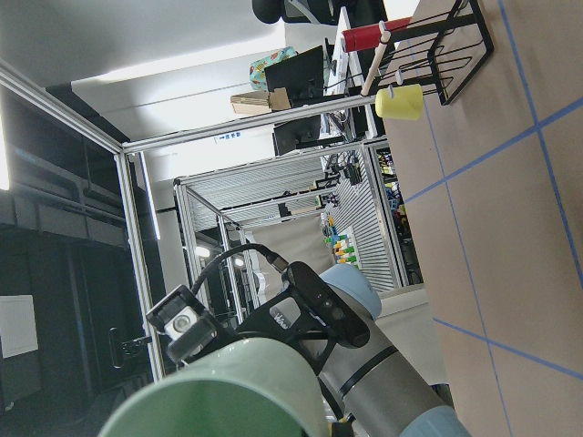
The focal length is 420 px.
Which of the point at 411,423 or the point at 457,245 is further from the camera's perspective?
the point at 457,245

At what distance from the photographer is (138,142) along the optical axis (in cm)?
147.9

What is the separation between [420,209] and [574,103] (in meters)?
0.740

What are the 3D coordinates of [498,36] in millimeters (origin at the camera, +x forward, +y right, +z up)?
(690, 341, 297)

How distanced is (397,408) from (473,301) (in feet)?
2.342

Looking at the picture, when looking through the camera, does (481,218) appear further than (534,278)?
Yes

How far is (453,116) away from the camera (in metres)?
0.925

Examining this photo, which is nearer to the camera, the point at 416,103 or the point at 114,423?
the point at 114,423

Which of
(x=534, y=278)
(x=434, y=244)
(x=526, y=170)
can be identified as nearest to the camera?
(x=526, y=170)

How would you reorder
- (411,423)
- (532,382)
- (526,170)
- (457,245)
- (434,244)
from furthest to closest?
1. (434,244)
2. (457,245)
3. (532,382)
4. (526,170)
5. (411,423)

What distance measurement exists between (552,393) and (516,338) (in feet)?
0.399

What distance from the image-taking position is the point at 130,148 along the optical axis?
1.469m

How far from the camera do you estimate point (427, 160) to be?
1.127m

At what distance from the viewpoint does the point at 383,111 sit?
877 mm

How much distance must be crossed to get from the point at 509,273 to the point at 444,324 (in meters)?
0.521

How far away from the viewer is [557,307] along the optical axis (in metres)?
0.699

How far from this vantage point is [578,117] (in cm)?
55.4

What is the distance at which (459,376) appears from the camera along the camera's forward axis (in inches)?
50.06

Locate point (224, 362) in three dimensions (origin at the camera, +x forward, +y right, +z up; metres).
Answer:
(0.161, -0.026, -0.056)

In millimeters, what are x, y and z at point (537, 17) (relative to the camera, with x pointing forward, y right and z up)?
(586, 345, 280)

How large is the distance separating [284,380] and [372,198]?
2.056m

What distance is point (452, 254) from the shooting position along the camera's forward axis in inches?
43.68

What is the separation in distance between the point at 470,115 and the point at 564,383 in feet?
1.714
